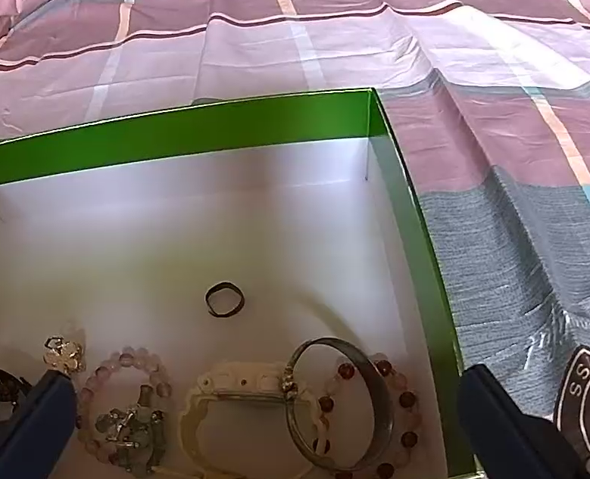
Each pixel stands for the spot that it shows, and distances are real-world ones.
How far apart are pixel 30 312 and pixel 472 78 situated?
39.5 centimetres

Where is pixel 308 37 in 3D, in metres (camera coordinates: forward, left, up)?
(0.437, -0.015, 0.202)

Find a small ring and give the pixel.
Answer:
(223, 297)

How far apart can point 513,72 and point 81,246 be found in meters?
0.394

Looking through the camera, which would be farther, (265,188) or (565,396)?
(265,188)

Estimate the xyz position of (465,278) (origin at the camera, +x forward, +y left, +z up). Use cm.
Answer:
(25.5, -9.8, -2.2)

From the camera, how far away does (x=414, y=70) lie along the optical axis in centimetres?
38.2

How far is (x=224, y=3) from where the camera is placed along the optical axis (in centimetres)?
50.3

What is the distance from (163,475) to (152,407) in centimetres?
3.6

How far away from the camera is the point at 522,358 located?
0.724 feet

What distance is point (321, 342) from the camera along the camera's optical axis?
0.777ft

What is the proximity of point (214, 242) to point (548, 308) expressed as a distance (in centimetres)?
19.6

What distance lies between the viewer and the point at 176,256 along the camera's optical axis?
27.6 cm

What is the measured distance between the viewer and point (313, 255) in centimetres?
27.1

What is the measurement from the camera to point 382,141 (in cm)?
24.2

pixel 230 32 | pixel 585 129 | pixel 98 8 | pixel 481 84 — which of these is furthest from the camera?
pixel 98 8

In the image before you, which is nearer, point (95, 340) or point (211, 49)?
point (95, 340)

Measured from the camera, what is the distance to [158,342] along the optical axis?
0.792 ft

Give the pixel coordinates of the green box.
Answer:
[409, 200]
